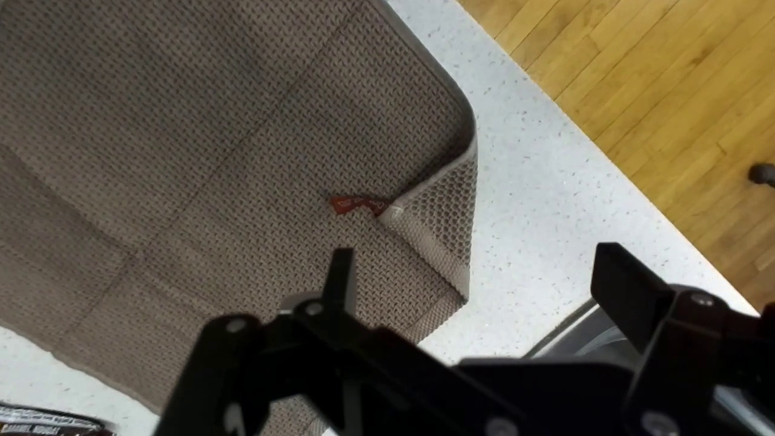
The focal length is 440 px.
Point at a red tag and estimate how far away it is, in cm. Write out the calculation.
Pixel: (346, 203)
Endpoints: (331, 204), (386, 207)
Size in the image = √((386 - 331)² + (207 - 204)²) = 55 px
True size ≈ 3.8 cm
Distance = focal length · true size / size in the image = 440 · 3.8 / 55 = 30.4 cm
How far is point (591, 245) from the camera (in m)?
0.34
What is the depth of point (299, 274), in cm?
32.0
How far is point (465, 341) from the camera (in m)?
0.36
